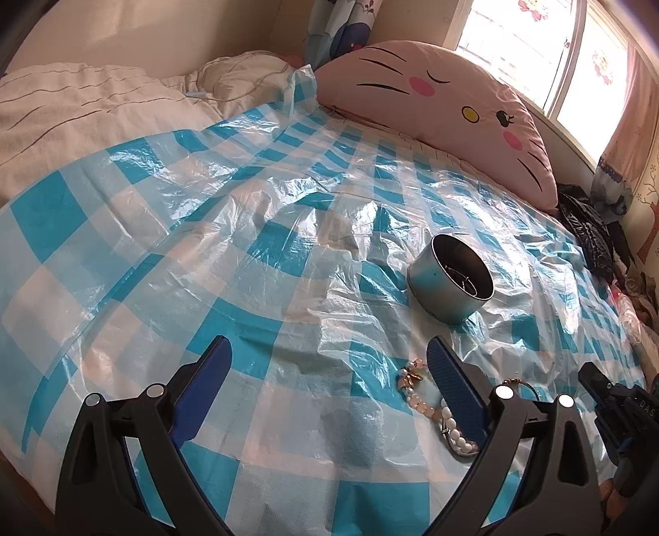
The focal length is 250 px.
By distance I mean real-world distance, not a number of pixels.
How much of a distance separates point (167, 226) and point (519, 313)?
43.2 cm

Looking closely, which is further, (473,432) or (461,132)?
(461,132)

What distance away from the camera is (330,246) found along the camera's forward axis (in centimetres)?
27.6

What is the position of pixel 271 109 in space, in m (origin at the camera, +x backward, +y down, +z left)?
(-0.484, -0.360, 0.126)

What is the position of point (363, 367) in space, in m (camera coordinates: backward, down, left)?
(-0.177, 0.073, -0.027)

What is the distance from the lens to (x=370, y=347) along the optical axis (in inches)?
7.69

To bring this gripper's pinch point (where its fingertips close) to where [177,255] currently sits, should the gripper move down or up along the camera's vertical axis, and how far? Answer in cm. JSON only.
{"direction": "up", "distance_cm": 4.6}

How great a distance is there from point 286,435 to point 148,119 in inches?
13.65

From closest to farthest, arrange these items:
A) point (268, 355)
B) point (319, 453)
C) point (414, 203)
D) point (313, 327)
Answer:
point (319, 453) < point (268, 355) < point (313, 327) < point (414, 203)

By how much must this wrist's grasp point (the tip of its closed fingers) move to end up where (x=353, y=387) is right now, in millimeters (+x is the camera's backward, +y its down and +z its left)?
(-23, 43, -17)

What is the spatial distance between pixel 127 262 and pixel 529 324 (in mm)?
454

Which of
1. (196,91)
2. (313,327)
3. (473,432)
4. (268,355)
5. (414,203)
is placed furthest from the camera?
(196,91)

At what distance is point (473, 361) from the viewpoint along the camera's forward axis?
0.213 metres

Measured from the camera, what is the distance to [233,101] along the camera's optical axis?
46.1cm

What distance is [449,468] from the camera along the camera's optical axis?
0.405 feet

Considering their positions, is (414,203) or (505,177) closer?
(414,203)

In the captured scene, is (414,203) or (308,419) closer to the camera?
(308,419)

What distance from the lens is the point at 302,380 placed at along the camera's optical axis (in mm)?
157

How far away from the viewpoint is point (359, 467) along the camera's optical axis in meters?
0.110

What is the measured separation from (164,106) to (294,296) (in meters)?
0.322

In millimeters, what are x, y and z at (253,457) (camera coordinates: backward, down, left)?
(-107, 103, 41)

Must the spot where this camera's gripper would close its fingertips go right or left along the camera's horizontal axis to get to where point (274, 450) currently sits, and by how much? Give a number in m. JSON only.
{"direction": "left", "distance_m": 0.030}

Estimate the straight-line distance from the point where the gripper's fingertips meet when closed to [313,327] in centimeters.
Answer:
6.5

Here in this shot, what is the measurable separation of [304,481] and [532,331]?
336mm

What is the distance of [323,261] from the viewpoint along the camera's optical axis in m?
0.256

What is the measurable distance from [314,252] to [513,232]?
1.930ft

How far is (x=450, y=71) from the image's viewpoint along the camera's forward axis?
2.038ft
